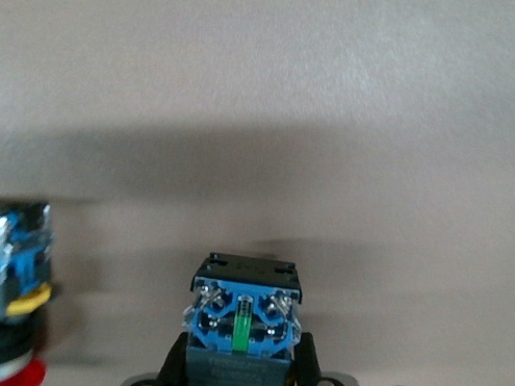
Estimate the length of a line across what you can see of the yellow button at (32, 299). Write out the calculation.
Real size ≈ 2.0 cm
Edges: (6, 315), (51, 289)
Size in the image = √((51 − 6)² + (315 − 289)²) = 52 px
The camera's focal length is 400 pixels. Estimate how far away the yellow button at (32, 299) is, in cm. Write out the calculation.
Depth = focal length × real size / size in the image = 400 × 2.0 / 52 = 15.4 cm
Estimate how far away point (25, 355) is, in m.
0.168
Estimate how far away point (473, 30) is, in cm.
15.1
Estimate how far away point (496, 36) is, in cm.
15.1
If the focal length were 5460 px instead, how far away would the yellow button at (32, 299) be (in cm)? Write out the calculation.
Depth = focal length × real size / size in the image = 5460 × 2.0 / 52 = 210.0 cm
